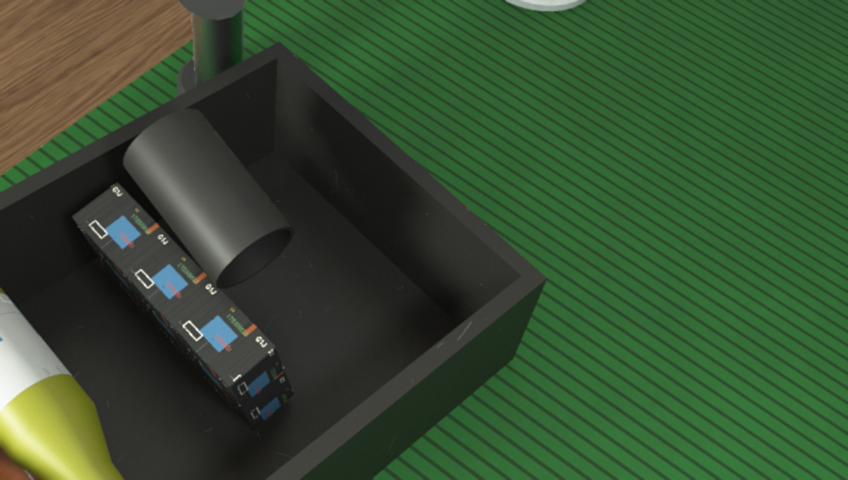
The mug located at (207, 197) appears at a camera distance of 0.71m.
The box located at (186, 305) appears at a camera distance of 0.73m.
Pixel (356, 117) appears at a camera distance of 0.83m.
